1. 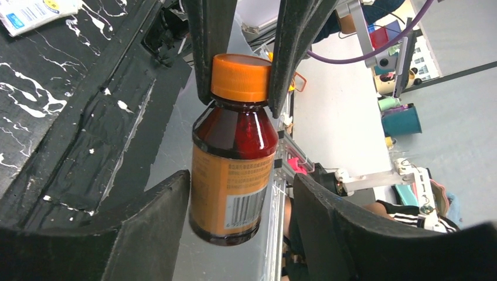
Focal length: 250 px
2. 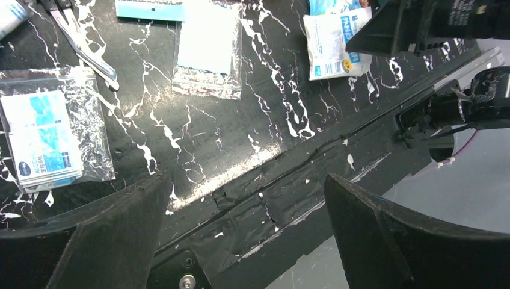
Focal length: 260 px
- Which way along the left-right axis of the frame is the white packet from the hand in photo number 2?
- right
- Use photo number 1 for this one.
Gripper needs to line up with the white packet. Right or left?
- left
